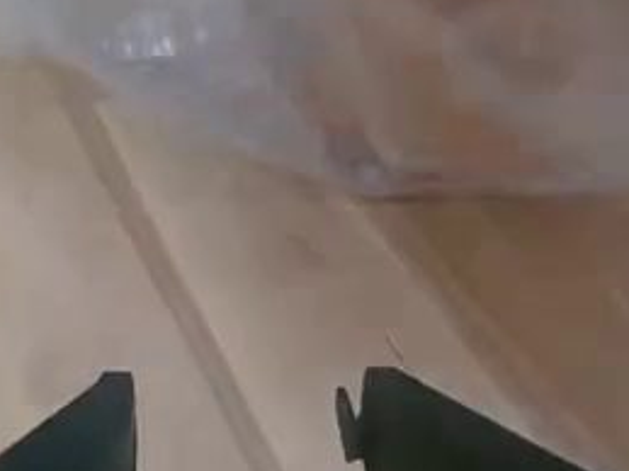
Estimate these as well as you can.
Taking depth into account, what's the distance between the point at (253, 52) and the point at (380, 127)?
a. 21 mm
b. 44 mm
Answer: b. 44 mm
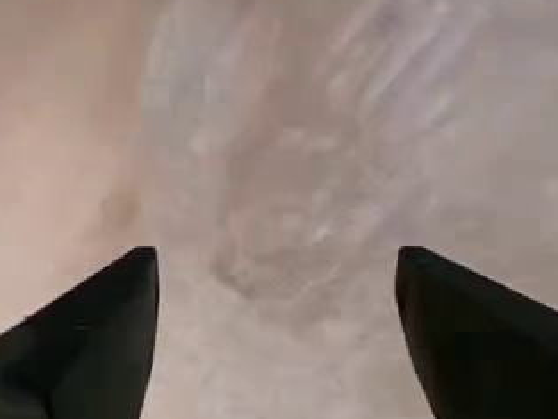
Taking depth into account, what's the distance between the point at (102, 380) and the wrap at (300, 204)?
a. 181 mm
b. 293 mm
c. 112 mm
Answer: c. 112 mm
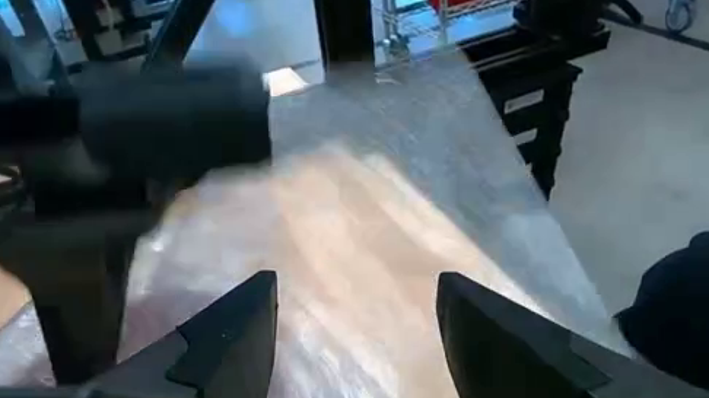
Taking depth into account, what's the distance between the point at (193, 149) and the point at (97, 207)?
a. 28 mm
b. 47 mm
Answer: a. 28 mm
